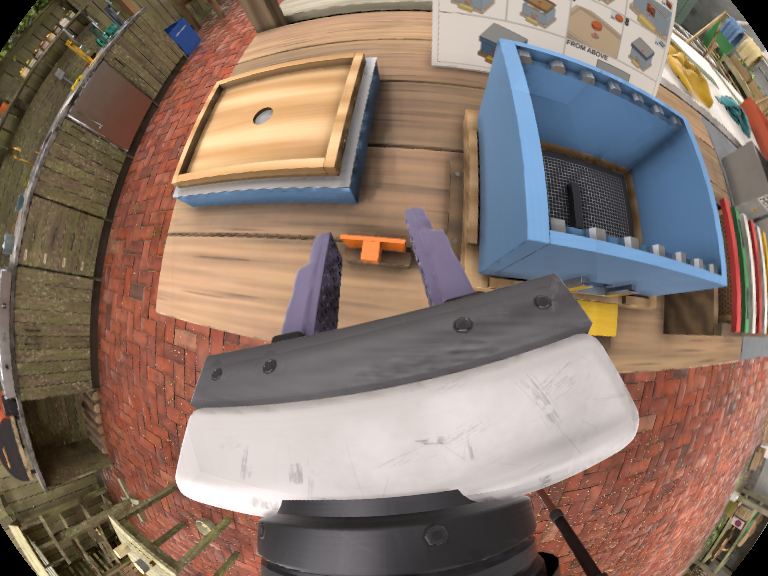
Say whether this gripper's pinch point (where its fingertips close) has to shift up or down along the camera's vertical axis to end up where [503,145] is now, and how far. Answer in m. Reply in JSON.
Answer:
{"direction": "up", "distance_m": 0.081}

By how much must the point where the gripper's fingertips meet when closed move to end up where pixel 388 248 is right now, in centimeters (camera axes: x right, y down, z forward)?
(1.1, -1.0, 11.8)

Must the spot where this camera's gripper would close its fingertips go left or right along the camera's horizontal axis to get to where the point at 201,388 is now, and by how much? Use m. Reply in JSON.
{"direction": "left", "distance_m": 0.048}

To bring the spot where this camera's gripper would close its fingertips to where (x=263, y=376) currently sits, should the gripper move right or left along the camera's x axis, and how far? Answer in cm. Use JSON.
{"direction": "left", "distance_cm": 2.5}

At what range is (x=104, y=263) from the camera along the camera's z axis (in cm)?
141.1

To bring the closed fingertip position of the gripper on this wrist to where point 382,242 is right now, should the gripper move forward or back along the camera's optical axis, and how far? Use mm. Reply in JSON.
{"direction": "forward", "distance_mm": 95}

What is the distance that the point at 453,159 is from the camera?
0.971 ft

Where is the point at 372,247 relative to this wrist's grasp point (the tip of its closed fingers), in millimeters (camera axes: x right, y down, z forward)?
(-4, -7, 93)

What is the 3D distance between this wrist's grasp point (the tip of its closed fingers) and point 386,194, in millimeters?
180

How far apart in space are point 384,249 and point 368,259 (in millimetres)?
37

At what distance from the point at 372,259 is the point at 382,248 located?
0.033 m

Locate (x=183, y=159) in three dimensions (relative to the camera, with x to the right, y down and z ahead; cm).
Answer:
(-28.3, -18.1, 28.0)

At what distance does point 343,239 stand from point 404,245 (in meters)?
0.057

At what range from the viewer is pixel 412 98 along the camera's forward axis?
321 millimetres

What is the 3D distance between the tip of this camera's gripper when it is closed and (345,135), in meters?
0.182

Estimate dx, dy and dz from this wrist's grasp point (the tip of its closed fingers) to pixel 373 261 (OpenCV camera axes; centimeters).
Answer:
(-0.3, 0.5, 9.6)

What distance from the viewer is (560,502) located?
908 millimetres

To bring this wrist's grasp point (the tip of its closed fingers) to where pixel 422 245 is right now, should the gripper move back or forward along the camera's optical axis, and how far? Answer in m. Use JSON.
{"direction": "back", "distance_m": 0.038}

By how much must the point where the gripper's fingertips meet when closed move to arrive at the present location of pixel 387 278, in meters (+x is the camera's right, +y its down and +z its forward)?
(0.011, 0.019, 0.150)

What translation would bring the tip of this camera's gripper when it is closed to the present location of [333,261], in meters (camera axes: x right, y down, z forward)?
(-0.019, 0.016, -0.015)
